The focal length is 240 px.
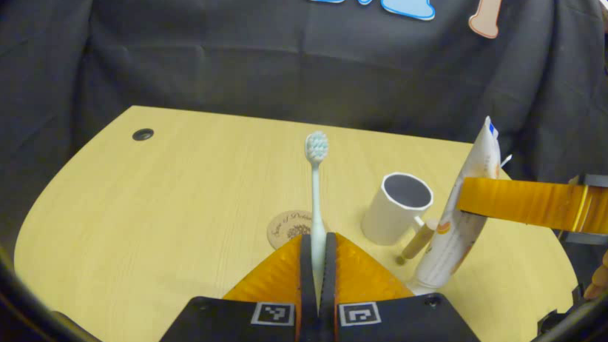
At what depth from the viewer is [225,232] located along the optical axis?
1.140ft

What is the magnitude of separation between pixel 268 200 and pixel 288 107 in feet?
1.424

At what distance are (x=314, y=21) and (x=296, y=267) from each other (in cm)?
69.0

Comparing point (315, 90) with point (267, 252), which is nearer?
point (267, 252)

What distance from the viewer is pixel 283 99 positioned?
0.722m

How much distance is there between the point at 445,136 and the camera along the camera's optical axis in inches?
31.32

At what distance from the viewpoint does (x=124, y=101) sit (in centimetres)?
70.3

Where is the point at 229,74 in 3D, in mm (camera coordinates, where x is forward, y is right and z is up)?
(667, -242, 339)

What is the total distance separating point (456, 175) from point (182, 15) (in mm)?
1006

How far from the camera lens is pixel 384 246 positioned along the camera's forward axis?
0.367 m

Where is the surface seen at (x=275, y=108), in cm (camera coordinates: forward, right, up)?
(74.3, -9.5, 22.9)

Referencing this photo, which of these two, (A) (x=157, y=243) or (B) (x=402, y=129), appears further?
(B) (x=402, y=129)

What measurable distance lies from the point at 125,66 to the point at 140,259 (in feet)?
2.567

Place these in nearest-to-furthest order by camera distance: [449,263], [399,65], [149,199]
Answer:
1. [449,263]
2. [149,199]
3. [399,65]

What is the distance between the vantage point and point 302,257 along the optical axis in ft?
0.400

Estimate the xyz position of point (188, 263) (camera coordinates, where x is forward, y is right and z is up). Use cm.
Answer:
(28.8, -16.6, -15.7)

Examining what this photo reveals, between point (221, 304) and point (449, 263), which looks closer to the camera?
point (221, 304)

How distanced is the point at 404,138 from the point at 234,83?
595mm

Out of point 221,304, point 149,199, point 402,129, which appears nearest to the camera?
point 221,304

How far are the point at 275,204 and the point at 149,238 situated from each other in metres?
0.231

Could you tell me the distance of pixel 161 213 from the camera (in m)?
0.346

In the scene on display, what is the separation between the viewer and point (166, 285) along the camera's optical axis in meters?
0.250

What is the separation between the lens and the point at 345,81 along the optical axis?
2.202 feet
